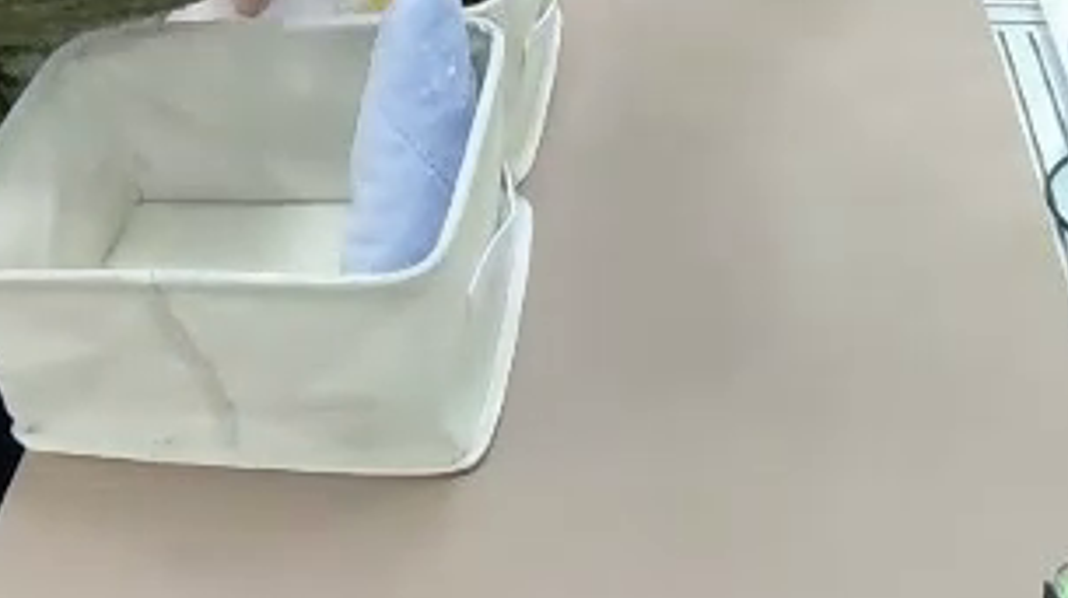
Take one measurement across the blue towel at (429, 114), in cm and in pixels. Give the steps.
Real size ≈ 5.8 cm
Endpoints: (362, 101), (471, 123)
Size in pixels = √((471 − 362)² + (123 − 101)²) = 111 px
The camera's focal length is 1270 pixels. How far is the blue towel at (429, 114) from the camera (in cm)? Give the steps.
Depth = focal length × real size / size in pixels = 1270 × 5.8 / 111 = 66.4 cm
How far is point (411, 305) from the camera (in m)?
0.566
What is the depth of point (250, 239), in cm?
78.7
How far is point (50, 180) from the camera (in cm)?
71.4
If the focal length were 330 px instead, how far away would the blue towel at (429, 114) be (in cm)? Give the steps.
Depth = focal length × real size / size in pixels = 330 × 5.8 / 111 = 17.2 cm
